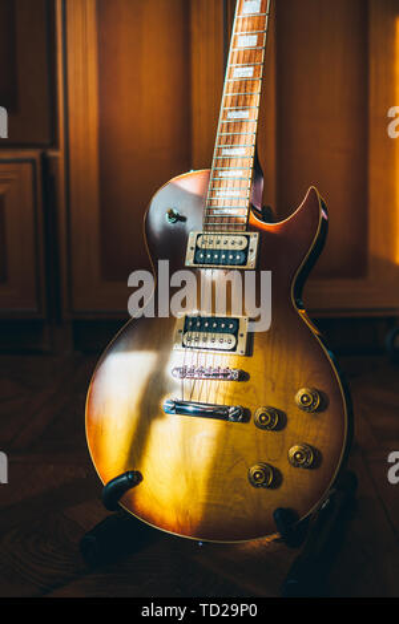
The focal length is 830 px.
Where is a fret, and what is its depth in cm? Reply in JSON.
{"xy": [225, 222], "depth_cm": 119.4}
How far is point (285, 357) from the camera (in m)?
1.115
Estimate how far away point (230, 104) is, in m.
1.255
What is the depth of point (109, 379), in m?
1.194
